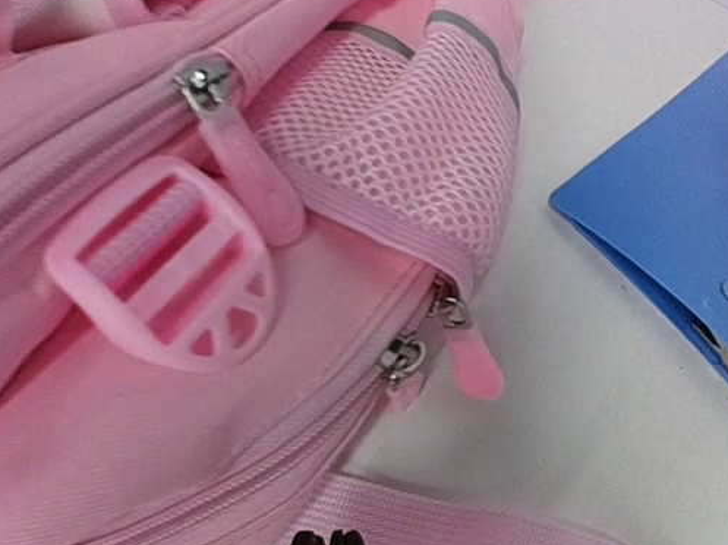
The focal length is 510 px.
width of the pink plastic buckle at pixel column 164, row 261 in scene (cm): 4.0
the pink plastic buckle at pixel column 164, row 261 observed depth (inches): 3.3
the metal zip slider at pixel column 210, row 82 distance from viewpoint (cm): 9.5
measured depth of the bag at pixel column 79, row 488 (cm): 7.6
